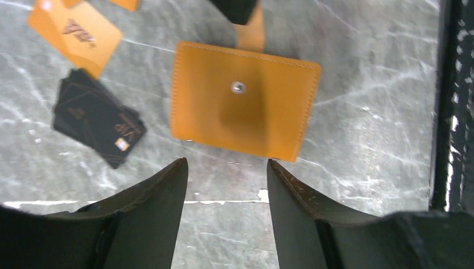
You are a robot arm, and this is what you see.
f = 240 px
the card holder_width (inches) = 4
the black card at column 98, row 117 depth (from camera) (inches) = 9
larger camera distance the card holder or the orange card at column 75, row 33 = orange card
